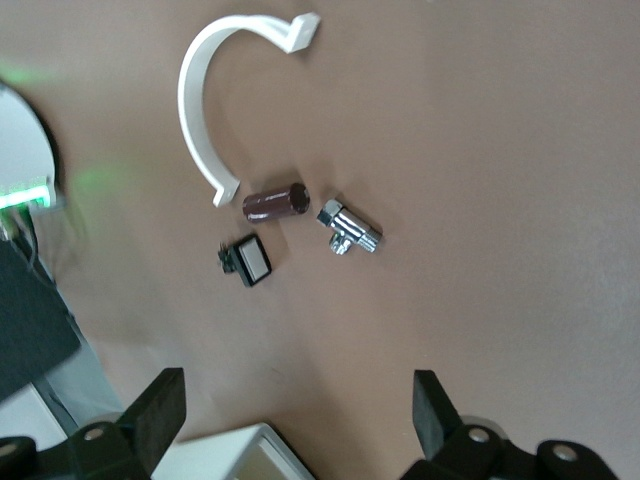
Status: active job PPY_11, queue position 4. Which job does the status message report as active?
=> The active job is PPY_11.
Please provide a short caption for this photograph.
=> Small assorted parts on a brown surface
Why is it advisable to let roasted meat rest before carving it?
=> Resting allows the juices to redistribute, so that less liquid is lost when the meat is cut.
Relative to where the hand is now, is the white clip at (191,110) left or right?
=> left
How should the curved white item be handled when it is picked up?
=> Grip gently across the narrow band
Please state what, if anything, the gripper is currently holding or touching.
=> The gripper does not appear to be holding anything, as the space between its fingers is empty.
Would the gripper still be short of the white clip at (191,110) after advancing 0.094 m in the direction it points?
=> Yes.
